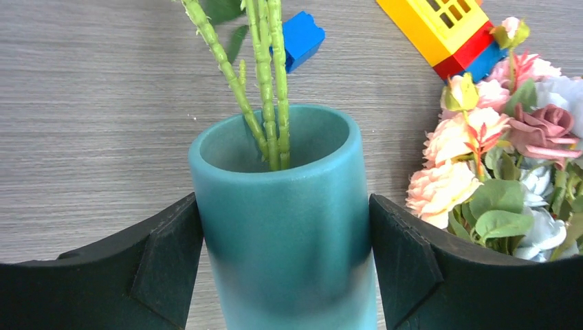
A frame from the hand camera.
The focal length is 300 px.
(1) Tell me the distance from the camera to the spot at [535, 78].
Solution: 27.1 centimetres
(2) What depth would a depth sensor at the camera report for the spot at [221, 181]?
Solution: 10.1 centimetres
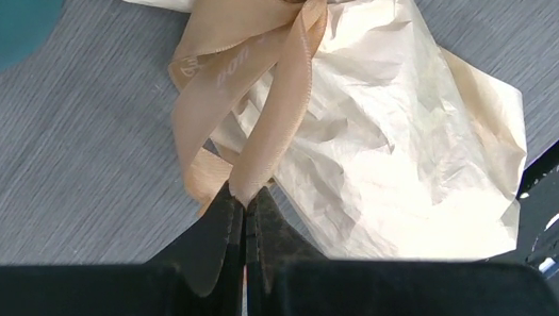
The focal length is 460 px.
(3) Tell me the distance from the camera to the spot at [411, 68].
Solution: 17.4 centimetres
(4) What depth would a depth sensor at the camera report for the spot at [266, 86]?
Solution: 18.4 centimetres
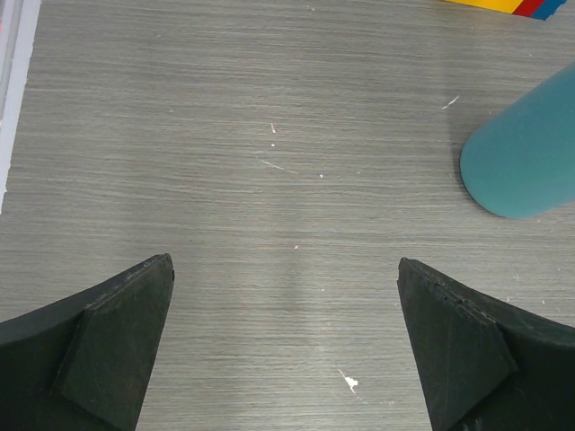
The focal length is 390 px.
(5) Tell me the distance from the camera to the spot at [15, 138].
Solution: 36.5 centimetres
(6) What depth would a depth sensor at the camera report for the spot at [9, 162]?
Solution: 35.9 centimetres
